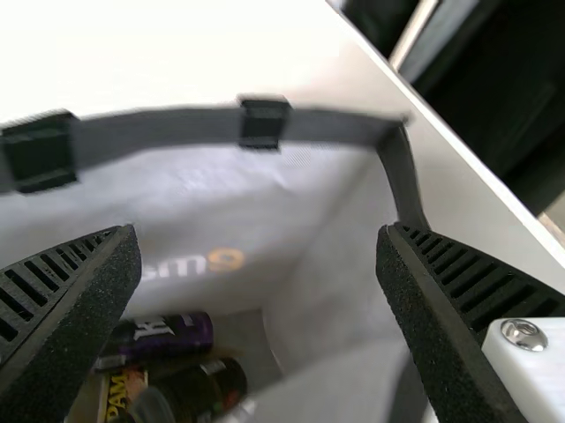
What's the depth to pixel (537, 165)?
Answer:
630 mm
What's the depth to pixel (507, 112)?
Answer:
612 mm
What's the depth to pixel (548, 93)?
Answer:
554 mm
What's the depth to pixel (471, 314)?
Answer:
72 mm
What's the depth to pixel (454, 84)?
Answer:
654 mm
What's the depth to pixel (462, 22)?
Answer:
560 mm
